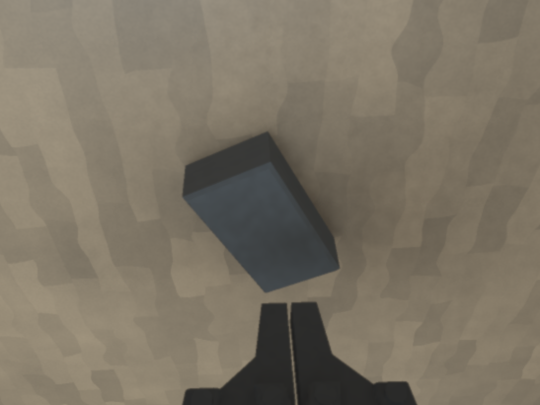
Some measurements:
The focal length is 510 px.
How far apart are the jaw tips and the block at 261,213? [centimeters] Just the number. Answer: 4
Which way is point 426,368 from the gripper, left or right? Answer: right
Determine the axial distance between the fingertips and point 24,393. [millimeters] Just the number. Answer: 53
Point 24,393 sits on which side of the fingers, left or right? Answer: left
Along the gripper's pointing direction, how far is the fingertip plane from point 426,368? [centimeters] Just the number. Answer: 5
